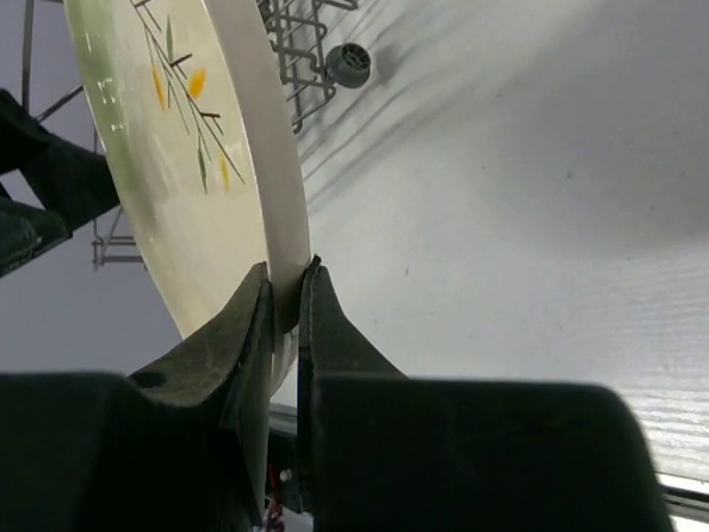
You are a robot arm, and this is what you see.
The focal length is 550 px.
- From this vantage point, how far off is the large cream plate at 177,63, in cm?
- 17.1 centimetres, roughly.
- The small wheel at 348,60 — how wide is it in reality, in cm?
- Looks like 3.4 centimetres.
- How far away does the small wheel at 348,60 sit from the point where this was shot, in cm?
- The camera is 41.1 centimetres from the small wheel at 348,60.
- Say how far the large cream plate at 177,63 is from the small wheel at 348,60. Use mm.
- ~259 millimetres
